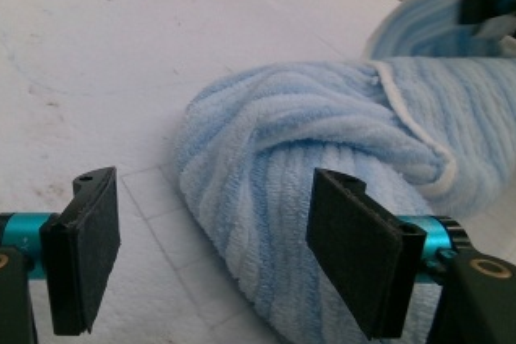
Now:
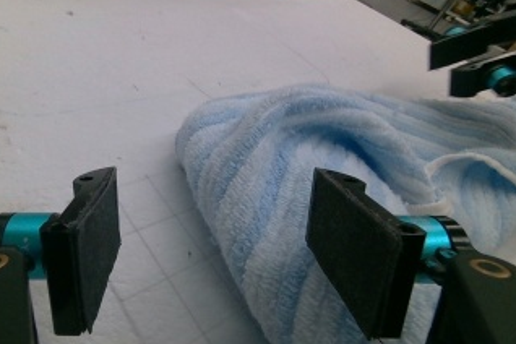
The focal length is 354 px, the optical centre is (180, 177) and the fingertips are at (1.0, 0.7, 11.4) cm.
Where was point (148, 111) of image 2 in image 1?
[188, 94]
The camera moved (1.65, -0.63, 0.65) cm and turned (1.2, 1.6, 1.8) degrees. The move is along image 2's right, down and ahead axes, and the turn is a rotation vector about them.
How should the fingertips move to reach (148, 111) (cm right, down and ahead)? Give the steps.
Match in image 1: (188, 94)
Lens distortion: small
With the camera's turn undone = (188, 94) rotated by (-1.2, -1.6, -1.8) degrees = (176, 102)
Shift in x = 176 − 148 = 28 px
Pixels from centre = 176 − 180 = -4 px
Depth = (focal length × move right − pixels from centre × move ahead) / shift = (354 × 1.65 − (-4) × 0.65) / 28 = (584.1 − (-2.6)) / 28 = 586.7 / 28 = 21.0 cm
Right of the camera = (x − centre x) × depth / focal length = (148 − 180) × 21.0 / 354 = -1.9 cm
Down from the camera = (y − centre y) × depth / focal length = (111 − 177) × 21.0 / 354 = -3.9 cm
From the fingertips = (right, down, depth) − fingertips = (-1.9, -3.9, 21.0) − (1.0, 0.7, 11.4) = (-2.9, -4.6, 9.6) cm
Would closing now pinch that exact spot? no
